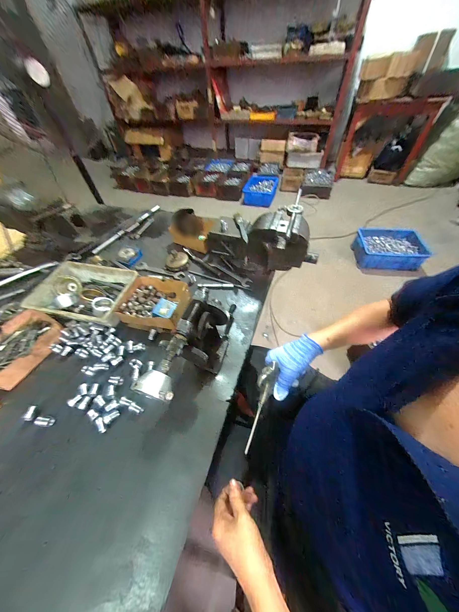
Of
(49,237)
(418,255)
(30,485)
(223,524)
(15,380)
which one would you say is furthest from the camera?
(418,255)

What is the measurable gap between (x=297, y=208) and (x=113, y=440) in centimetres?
71.6

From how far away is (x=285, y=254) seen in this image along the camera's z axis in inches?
23.43

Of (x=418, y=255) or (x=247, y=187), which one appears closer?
(x=418, y=255)

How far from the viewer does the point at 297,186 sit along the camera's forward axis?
92.32 inches

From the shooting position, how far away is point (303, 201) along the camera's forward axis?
2059 mm

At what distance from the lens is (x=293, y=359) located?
377 mm

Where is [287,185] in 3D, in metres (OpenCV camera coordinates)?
(0.683, -1.421, 2.338)

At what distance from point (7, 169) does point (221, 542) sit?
5.166 feet

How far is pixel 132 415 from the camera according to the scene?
0.39 meters

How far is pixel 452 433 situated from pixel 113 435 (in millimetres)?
470

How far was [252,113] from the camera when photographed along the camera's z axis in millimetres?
2122

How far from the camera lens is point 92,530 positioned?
0.983 ft

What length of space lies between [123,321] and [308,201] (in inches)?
87.81

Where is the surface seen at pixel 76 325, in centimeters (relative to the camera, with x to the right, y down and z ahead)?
(-39.3, 5.0, 51.0)

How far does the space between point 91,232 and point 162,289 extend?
0.46 metres

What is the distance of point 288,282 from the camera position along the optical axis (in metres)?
1.38

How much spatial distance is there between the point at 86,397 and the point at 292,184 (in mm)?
2719

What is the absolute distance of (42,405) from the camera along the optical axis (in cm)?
44.2

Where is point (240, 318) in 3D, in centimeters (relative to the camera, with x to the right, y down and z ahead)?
(2.9, 3.5, 53.5)

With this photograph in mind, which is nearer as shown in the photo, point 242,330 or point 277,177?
point 242,330

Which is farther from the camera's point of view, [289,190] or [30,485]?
[289,190]

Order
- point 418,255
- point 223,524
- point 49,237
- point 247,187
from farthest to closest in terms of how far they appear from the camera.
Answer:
point 247,187 → point 418,255 → point 49,237 → point 223,524
